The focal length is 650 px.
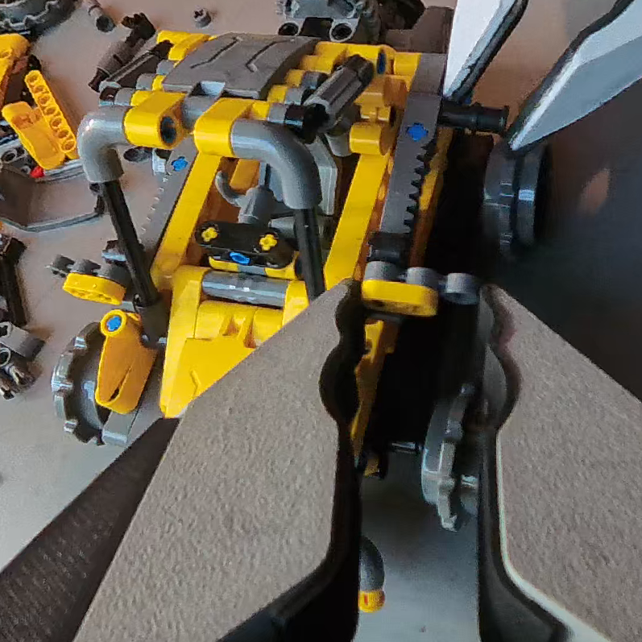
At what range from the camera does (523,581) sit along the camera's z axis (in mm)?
67

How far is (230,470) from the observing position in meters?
0.088

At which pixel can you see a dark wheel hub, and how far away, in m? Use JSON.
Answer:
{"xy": [515, 198], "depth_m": 0.173}

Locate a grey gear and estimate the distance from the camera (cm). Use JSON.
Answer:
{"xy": [449, 449], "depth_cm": 14.4}

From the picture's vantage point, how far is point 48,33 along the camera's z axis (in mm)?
334

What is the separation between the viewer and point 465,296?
134mm

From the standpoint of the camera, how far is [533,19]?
0.790ft
